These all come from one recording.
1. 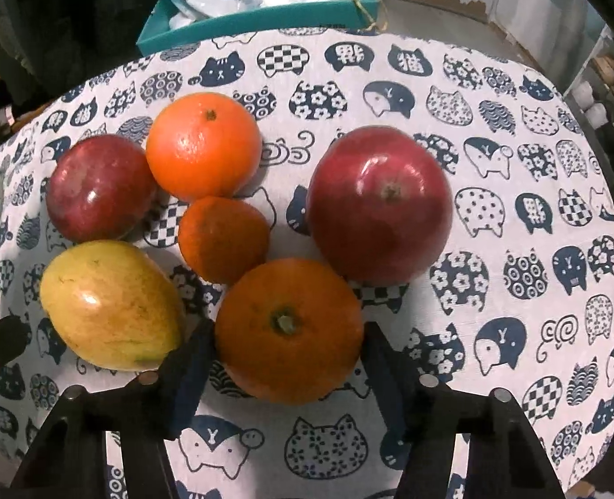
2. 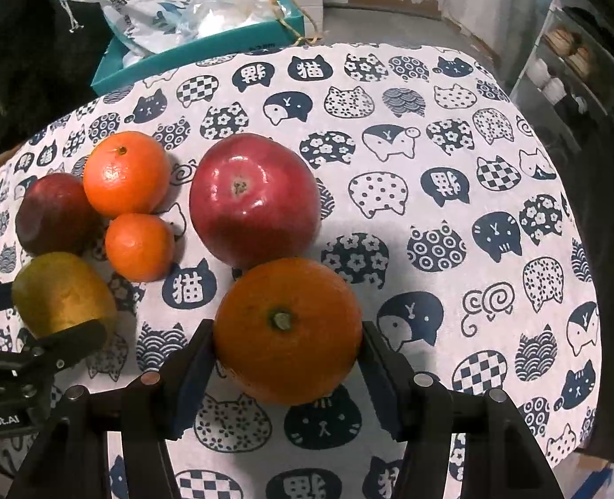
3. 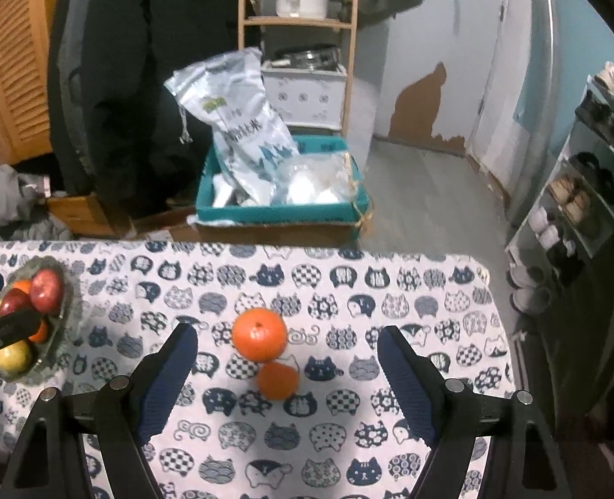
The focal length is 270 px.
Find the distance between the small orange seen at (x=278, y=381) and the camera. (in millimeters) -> Approximately 267 mm.
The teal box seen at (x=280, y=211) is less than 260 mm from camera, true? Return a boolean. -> false
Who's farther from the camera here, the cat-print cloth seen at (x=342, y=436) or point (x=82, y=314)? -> Farther: point (x=82, y=314)
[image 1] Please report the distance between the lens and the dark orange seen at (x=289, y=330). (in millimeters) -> Estimated at 89 mm.
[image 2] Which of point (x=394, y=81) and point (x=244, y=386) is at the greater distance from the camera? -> Point (x=394, y=81), by depth.
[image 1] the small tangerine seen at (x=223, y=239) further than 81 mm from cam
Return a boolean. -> true
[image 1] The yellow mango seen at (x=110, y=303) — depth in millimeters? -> About 85 mm.
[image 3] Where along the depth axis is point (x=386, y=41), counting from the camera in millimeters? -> The depth is 751 mm.
